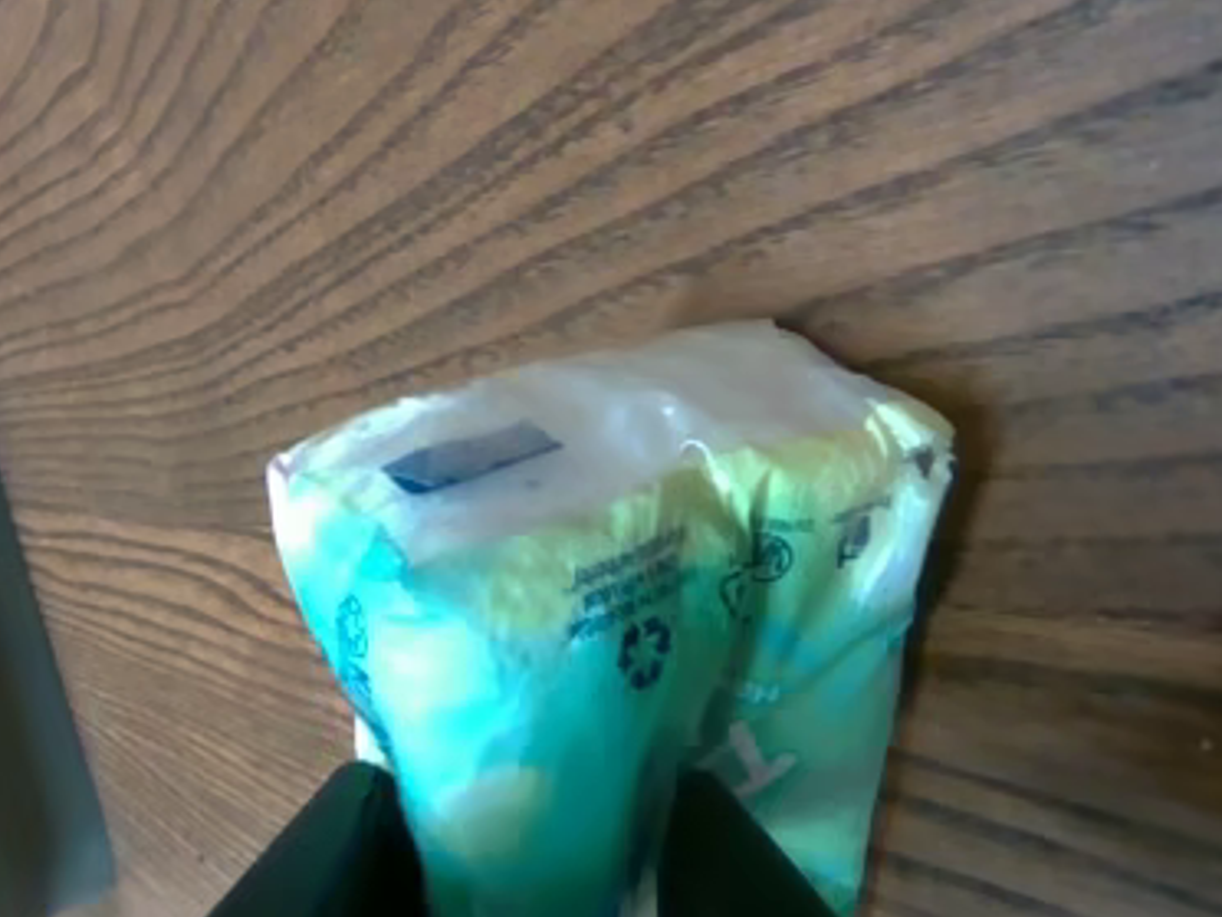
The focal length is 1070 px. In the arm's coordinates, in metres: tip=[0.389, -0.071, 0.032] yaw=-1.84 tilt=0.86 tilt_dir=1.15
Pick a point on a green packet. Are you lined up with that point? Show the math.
Green packet: at (602, 540)
Going straight down, the gripper lands at: (512, 823)
Offset right in the image ~ 0.011 m
Offset up in the image ~ 0.032 m
Image right, in the arm's axes = (cos(yaw), sin(yaw)) = (cos(-1.84), sin(-1.84)) = (-0.266, -0.964)
Image up, in the arm's axes = (-sin(yaw), cos(yaw)) = (0.964, -0.266)
Move = offset right * image right + offset up * image up = 0.011 * (-0.266, -0.964) + 0.032 * (0.964, -0.266) = (0.028, -0.019) m
Goal = tip + move = (0.389, -0.071) + (0.028, -0.019) = (0.417, -0.090) m
Distance to move = sqrt(0.028**2 + (-0.019)**2) = 0.034 m
Lined up (within 0.02 m)? 0.034 >= 0.02, so no
